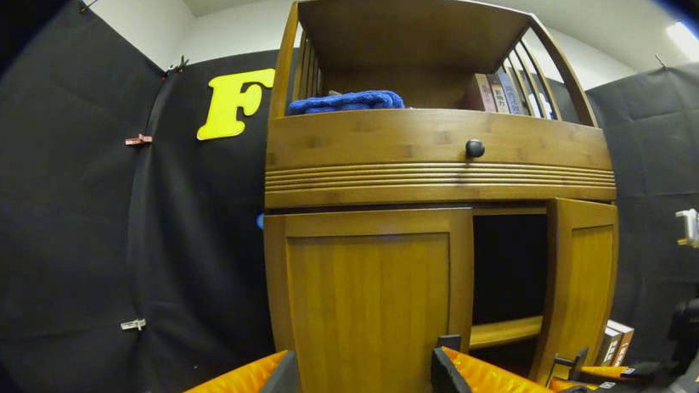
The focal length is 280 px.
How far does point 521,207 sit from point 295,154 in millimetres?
323

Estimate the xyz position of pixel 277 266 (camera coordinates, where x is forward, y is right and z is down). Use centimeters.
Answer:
(33.6, -9.6, 10.3)

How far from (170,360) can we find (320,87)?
1183 mm

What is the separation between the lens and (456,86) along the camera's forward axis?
752 mm

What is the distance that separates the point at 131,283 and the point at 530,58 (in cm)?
139.0

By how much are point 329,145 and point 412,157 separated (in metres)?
0.111

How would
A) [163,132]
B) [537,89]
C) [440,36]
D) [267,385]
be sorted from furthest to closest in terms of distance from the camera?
[163,132] > [440,36] > [537,89] > [267,385]

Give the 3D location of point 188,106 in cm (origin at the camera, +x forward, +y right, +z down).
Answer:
(84.2, -59.8, -40.2)

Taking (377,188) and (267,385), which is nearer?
(267,385)

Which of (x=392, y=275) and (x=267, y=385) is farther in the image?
(x=392, y=275)

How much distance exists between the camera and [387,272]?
0.328 meters

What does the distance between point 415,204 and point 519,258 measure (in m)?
0.350

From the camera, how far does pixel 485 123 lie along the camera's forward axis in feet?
1.114

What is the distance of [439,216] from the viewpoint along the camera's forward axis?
32.9 cm

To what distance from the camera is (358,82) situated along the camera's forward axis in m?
0.779

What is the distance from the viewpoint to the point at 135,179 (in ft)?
2.408

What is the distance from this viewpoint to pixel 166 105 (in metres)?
0.841

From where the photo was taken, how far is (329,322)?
12.77 inches

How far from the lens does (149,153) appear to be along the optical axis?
0.785 metres

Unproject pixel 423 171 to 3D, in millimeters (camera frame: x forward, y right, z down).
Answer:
(338, 94, -37)

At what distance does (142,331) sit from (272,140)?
894 mm

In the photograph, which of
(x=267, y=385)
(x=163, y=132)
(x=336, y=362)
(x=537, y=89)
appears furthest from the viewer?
(x=163, y=132)

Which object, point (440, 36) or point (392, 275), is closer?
point (392, 275)
